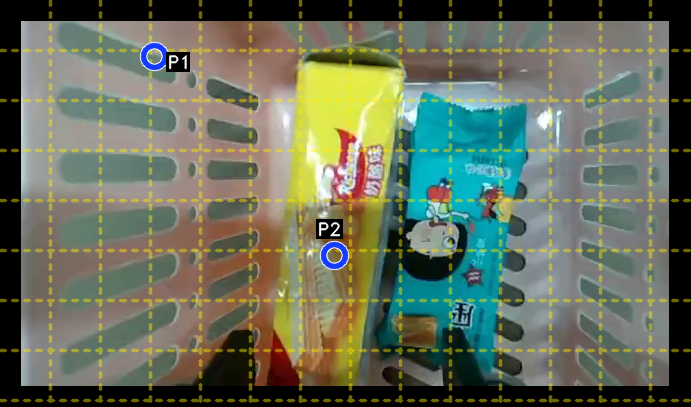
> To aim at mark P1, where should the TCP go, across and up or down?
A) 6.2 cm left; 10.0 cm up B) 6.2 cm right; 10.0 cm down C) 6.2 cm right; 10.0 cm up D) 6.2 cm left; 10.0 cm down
A
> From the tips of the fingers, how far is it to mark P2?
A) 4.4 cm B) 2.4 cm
A
